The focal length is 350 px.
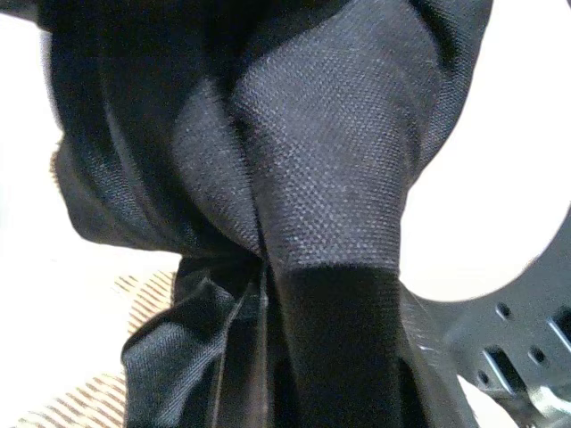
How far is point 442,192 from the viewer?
264 millimetres

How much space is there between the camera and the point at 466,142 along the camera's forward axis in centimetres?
24.0

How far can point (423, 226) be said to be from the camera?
28.4cm

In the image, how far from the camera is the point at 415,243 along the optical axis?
0.29 m
